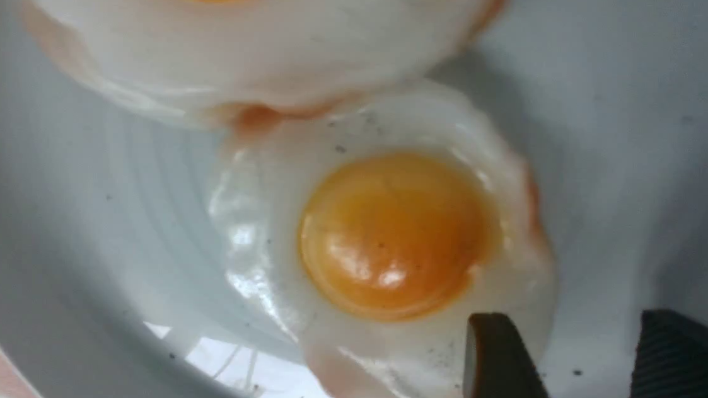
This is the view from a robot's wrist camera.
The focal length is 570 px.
What distance separates the surface at (9,71) from the camera (m)? Answer in JSON. -> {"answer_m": 0.13}
Which one is less deep in the scene, the surface at (374,46) or the surface at (497,291)? Answer in JSON. -> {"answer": "surface at (374,46)"}
How much farther than the surface at (144,19) is the surface at (158,267) from the camera (m)? Answer in JSON. -> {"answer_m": 0.05}
What's the z-distance of the surface at (410,114) from the camera (m)? Answer in JSON. -> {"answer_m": 0.11}
